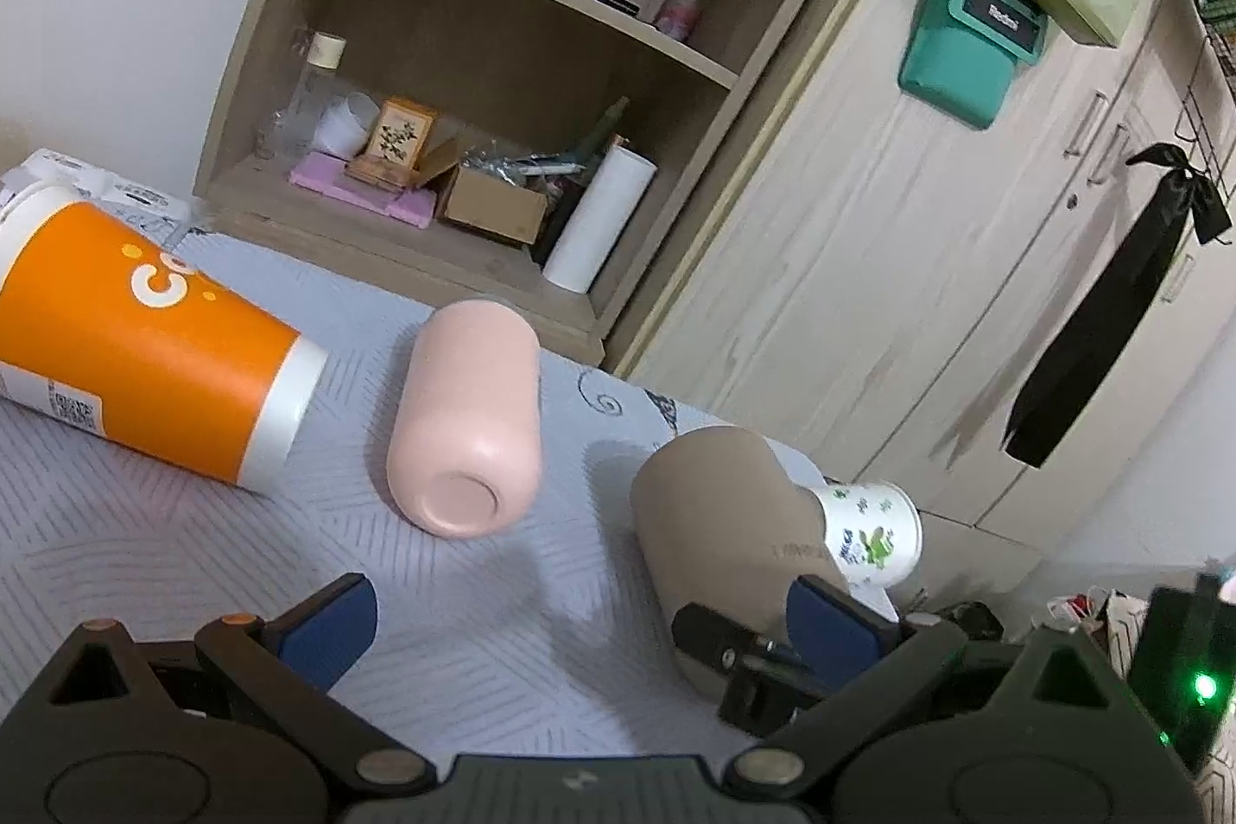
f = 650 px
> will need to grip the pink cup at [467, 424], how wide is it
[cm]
Approximately 5.7 cm.
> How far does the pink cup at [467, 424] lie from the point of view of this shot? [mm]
I'd say 229 mm.
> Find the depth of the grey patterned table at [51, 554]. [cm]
It's roughly 15.4 cm from the lens.
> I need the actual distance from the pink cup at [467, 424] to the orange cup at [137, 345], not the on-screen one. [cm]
Looks like 11.9 cm.
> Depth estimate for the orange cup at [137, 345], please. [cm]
I'd estimate 16.9 cm.
